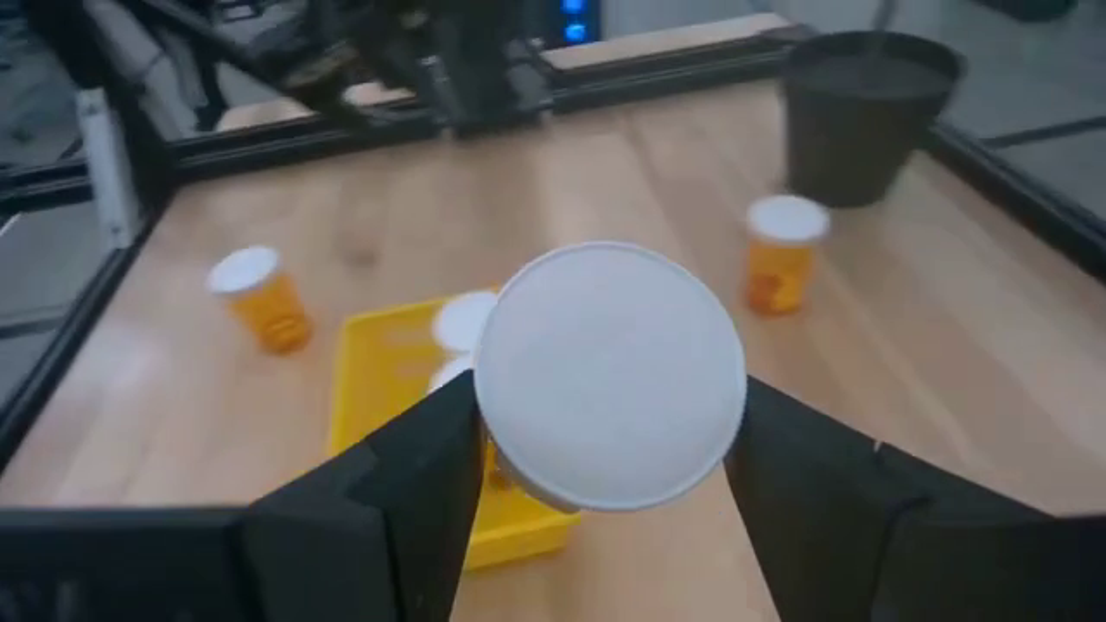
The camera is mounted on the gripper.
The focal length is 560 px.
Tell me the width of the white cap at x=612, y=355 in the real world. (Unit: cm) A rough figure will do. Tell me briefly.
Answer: 5 centimetres, roughly.
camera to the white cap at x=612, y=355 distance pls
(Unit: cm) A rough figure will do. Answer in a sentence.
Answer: It's about 10 centimetres away.
